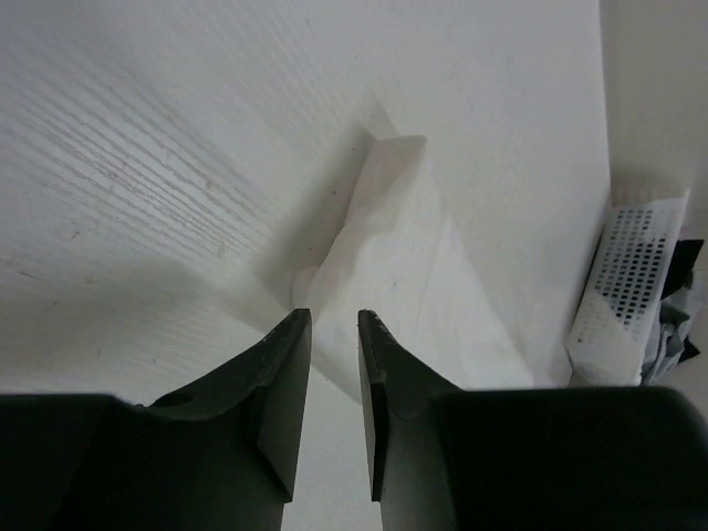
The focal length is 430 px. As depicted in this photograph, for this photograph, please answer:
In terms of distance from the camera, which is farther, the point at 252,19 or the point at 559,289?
the point at 559,289

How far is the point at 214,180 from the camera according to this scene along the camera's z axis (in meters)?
0.16

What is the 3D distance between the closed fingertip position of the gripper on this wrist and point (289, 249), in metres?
0.05

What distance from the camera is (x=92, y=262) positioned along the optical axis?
0.427 ft

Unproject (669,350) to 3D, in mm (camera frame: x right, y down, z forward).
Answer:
(543, 132, 715)

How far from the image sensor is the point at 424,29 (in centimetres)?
23.2

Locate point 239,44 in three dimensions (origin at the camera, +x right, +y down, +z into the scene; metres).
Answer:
(-0.038, -0.080, 0.152)

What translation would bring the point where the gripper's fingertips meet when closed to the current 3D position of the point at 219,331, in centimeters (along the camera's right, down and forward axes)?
(-4.6, 0.7, 2.2)

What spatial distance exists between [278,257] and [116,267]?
0.07 metres

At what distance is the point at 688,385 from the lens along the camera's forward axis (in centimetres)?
76.0

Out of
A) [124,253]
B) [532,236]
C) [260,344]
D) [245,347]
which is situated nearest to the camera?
[260,344]

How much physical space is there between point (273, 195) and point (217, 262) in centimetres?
3.7

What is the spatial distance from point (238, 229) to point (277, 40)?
7.4 centimetres

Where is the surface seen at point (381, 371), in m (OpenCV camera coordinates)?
(0.007, 0.021, 0.091)

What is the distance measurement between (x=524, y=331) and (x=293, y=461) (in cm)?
44.3

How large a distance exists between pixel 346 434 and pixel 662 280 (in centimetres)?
61.3

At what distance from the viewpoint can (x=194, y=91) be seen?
0.14 metres

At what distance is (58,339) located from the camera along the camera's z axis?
0.13 m

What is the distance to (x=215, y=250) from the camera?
16.2cm

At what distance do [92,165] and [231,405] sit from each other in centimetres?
9.4

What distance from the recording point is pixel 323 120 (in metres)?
0.19

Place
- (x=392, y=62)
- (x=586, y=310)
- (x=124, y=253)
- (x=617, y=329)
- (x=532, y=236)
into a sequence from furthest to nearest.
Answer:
(x=586, y=310) → (x=617, y=329) → (x=532, y=236) → (x=392, y=62) → (x=124, y=253)

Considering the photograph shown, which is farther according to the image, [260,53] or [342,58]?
[342,58]

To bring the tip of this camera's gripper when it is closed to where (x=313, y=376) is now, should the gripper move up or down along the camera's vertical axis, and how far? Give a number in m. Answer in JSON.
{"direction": "down", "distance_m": 0.038}

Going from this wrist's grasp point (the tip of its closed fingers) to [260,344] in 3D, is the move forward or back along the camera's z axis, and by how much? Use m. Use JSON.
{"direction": "back", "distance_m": 0.039}

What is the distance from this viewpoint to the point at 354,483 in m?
0.28

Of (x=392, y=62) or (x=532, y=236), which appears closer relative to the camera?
(x=392, y=62)
